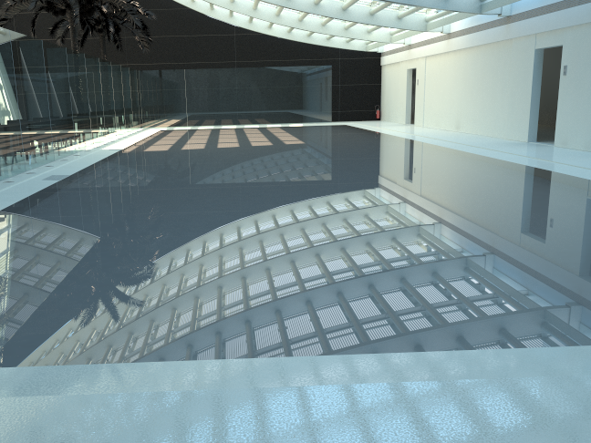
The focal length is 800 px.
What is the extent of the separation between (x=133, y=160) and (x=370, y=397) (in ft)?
53.4

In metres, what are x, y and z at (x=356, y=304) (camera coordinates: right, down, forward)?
(0.41, 0.56, 5.39)

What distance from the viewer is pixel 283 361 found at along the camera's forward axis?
13.8 ft

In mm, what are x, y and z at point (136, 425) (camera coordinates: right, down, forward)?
(-673, 853, 3251)

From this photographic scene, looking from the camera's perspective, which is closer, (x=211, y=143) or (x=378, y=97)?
(x=211, y=143)

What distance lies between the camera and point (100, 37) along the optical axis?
37.2 metres

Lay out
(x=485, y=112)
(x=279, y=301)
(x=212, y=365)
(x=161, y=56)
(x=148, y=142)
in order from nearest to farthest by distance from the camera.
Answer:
(x=212, y=365), (x=279, y=301), (x=485, y=112), (x=148, y=142), (x=161, y=56)

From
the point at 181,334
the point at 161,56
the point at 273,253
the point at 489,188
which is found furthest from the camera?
the point at 161,56

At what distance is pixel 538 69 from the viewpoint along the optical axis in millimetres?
21363

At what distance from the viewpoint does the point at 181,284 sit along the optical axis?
608cm

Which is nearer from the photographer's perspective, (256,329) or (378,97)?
(256,329)

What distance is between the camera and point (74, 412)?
3.40 meters

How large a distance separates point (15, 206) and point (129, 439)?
866 centimetres

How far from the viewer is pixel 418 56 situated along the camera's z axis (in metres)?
33.7

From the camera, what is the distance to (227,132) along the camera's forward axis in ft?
110

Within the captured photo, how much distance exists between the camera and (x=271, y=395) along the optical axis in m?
3.59

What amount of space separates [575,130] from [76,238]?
535 inches

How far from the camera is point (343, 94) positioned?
41.7m

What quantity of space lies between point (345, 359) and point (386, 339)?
459 millimetres

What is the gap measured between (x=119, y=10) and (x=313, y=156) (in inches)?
862

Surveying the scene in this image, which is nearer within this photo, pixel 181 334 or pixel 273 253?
pixel 181 334

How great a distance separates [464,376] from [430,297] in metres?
1.71

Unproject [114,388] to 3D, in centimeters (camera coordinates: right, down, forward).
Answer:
(-88, 80, 375)
